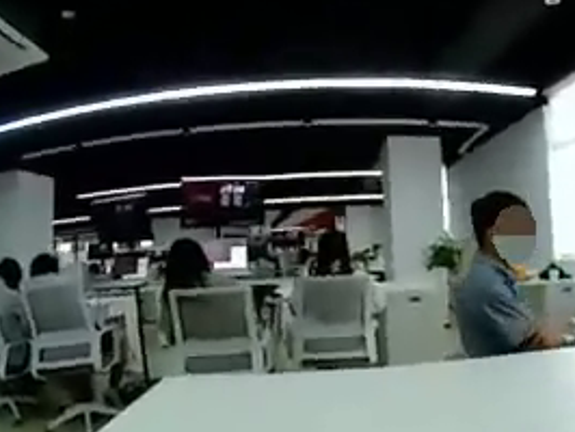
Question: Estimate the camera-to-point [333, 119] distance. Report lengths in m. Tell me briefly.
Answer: Looking through the camera, point [333, 119] is about 5.64 m away.

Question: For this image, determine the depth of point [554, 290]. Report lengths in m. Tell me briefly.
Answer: Along the camera's viewing axis, point [554, 290] is 3.17 m out.

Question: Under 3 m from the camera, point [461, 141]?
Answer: Nope

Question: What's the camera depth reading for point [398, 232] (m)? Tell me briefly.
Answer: From where the picture was taken, point [398, 232] is about 5.65 m away.

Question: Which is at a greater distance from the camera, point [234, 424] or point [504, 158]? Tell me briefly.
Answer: Comparing point [504, 158] and point [234, 424], the more distant object is point [504, 158].

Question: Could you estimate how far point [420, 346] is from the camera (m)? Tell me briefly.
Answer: In this image, the depth of point [420, 346] is roughly 3.23 m.

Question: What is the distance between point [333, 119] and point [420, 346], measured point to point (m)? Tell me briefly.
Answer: The distance from point [333, 119] to point [420, 346] is 3.28 m.

